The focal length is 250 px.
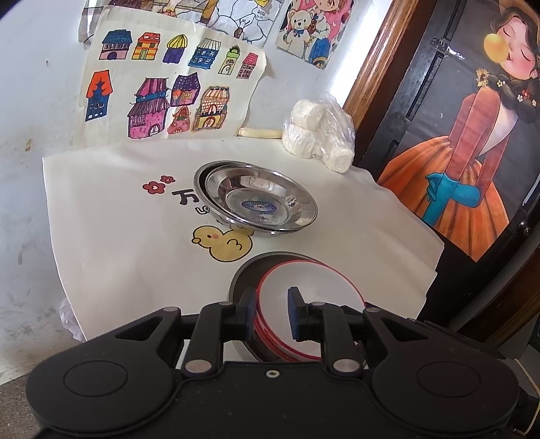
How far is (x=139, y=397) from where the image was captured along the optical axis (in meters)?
0.043

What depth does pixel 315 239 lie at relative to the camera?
0.362 m

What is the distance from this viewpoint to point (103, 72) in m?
0.251

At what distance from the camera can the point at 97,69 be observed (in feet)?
0.781

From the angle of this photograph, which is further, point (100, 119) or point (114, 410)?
point (100, 119)

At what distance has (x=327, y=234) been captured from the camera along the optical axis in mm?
384

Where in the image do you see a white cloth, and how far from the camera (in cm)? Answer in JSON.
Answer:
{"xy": [111, 220], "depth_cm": 24.1}

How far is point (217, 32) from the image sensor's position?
13.34 inches

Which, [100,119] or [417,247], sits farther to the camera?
[417,247]

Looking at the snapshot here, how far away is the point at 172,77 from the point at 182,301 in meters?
0.366

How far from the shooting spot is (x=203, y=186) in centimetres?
30.3

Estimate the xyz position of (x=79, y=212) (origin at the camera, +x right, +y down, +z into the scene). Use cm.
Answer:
(-22.0, -2.3, 22.6)

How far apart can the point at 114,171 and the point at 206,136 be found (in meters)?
0.251

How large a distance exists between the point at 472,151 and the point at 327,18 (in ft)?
2.333

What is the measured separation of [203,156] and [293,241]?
22.7cm

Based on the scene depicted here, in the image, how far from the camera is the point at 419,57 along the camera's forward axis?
659 millimetres

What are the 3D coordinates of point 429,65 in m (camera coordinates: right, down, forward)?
(0.591, -0.633, 0.654)

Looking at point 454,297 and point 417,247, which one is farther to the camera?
point 454,297

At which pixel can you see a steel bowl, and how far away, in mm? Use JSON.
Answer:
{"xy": [243, 277], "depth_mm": 186}
